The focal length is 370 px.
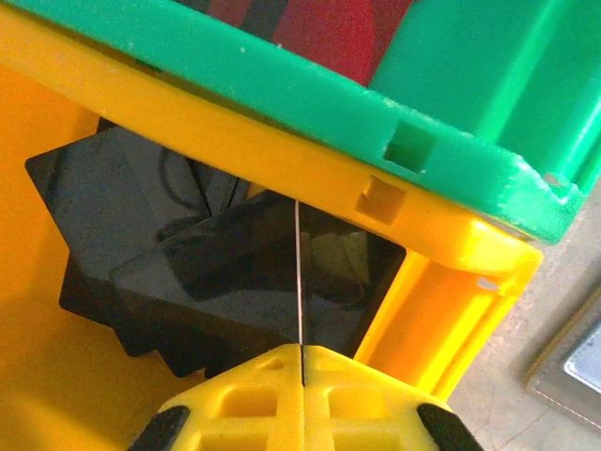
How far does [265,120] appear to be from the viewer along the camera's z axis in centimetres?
6.2

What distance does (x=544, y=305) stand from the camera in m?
0.14

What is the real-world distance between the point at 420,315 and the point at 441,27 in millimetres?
95

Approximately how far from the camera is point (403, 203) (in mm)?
61

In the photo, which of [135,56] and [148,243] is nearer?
[135,56]

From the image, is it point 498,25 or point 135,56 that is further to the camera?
point 498,25

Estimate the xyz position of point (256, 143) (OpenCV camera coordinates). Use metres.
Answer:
(-0.007, -0.014, 0.062)

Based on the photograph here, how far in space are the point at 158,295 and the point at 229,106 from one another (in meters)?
0.10

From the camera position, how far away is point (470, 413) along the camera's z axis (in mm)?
152

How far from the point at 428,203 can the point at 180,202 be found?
100 millimetres

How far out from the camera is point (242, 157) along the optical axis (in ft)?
0.21

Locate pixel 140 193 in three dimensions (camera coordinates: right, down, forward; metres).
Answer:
(-0.057, -0.012, 0.136)

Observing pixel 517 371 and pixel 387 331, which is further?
pixel 517 371

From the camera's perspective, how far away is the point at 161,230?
14.0 centimetres

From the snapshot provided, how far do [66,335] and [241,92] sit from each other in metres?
0.14

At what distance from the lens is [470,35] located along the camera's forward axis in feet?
0.39

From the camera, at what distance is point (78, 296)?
153 millimetres

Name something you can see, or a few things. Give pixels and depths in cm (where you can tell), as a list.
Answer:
- thin credit card [299, 272]
- green bin [283, 85]: 5.8 cm
- yellow bin [236, 155]: 6.3 cm
